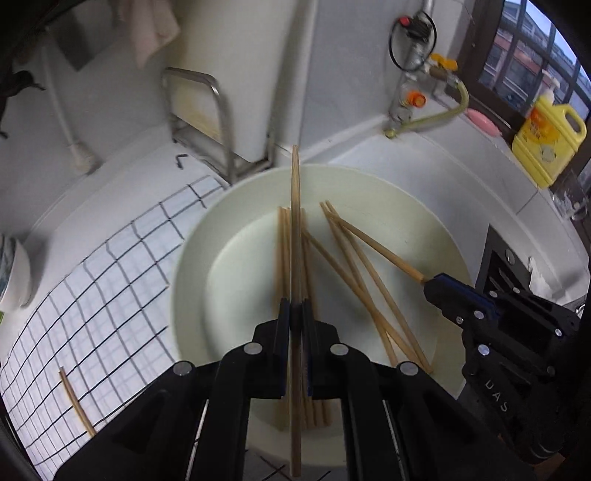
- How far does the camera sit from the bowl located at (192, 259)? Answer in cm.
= 18.8
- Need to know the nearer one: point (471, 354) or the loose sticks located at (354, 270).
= point (471, 354)
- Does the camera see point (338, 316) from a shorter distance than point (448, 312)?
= no
